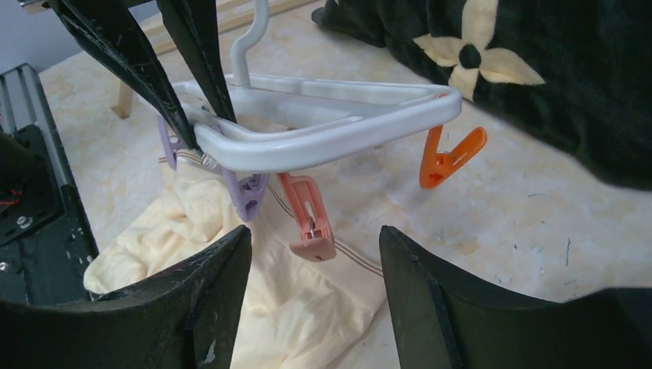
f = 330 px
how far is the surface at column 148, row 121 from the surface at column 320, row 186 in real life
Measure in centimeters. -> 27.1 centimeters
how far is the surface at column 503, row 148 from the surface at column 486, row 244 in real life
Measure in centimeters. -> 11.0 centimeters
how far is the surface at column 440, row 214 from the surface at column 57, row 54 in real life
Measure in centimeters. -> 72.9 centimeters
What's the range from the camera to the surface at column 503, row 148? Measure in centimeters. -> 33.3 centimeters
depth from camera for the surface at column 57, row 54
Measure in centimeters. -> 61.0 centimeters
